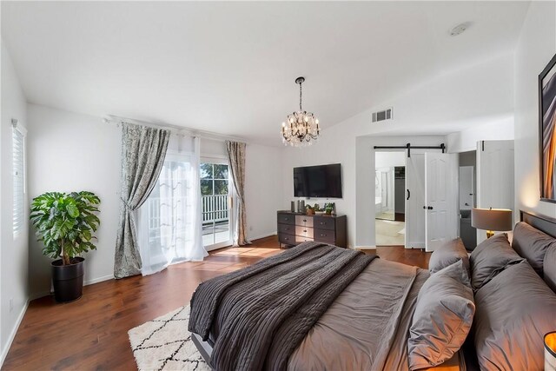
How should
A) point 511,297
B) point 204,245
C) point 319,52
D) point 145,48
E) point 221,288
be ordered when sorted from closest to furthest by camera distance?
point 511,297 → point 221,288 → point 145,48 → point 319,52 → point 204,245

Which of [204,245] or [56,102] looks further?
[204,245]

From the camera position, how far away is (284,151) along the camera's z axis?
21.0ft

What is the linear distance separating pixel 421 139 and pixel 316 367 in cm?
498

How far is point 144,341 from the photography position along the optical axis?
2.11 m

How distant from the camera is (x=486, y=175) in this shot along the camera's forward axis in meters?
3.37

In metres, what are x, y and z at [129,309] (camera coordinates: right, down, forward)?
(-1.70, 1.42, 2.68)

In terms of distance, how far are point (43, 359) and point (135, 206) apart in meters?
2.06

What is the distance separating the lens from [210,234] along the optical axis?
5047 mm

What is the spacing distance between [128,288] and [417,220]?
5.33 meters

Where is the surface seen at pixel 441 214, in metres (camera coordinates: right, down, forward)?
(3.20, 0.56, 4.59)

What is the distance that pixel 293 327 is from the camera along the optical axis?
134 cm

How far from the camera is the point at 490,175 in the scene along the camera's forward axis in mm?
3357

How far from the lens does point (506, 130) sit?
3590 mm

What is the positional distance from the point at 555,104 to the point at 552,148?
0.31 m

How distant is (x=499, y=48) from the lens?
2945 mm

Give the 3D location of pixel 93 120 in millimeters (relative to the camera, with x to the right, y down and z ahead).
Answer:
(-2682, -947, 3412)

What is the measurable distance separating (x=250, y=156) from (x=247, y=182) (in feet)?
2.12

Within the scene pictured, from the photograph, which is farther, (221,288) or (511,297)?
(221,288)

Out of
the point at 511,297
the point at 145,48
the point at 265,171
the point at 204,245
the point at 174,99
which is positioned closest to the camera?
the point at 511,297

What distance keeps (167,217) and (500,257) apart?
4.35 metres

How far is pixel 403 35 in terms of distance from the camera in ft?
8.42

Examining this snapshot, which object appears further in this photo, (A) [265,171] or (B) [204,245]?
(A) [265,171]
